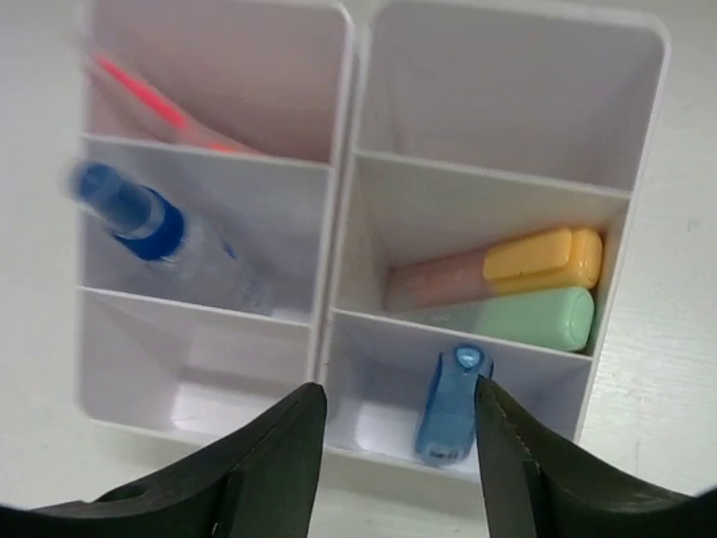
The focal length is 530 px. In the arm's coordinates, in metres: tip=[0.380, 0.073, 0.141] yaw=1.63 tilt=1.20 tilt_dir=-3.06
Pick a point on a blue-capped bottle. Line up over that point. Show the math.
Blue-capped bottle: at (176, 243)
Where the gripper would land: (417, 426)
Error right in the image ≈ -0.084 m
Error up in the image ≈ 0.060 m
Image right, in the arm's axes = (cos(yaw), sin(yaw)) = (cos(1.63), sin(1.63)) = (-0.059, 0.998)
Image up, in the arm's axes = (-sin(yaw), cos(yaw)) = (-0.998, -0.059)
Move = error right · image right + error up · image up = -0.084 · (-0.059, 0.998) + 0.060 · (-0.998, -0.059) = (-0.055, -0.087) m
Goal = tip + move = (0.380, 0.073) + (-0.055, -0.087) = (0.325, -0.014) m
Length of the move = √((-0.055)² + (-0.087)²) = 0.103 m
Already lined up (within 0.02 m)? 0.103 ≥ 0.02, so no
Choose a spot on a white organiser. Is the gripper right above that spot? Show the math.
White organiser: at (502, 119)
Where the gripper would land: (417, 426)
Error right in the image ≈ 0.037 m
Error up in the image ≈ 0.108 m
Image right, in the arm's axes = (cos(yaw), sin(yaw)) = (cos(1.63), sin(1.63)) = (-0.059, 0.998)
Image up, in the arm's axes = (-sin(yaw), cos(yaw)) = (-0.998, -0.059)
Move = error right · image right + error up · image up = 0.037 · (-0.059, 0.998) + 0.108 · (-0.998, -0.059) = (-0.110, 0.031) m
Goal = tip + move = (0.380, 0.073) + (-0.110, 0.031) = (0.270, 0.104) m
Length of the move = √((-0.110)² + 0.031²) = 0.114 m
Lined up (within 0.02 m)? 0.114 ≥ 0.02, so no
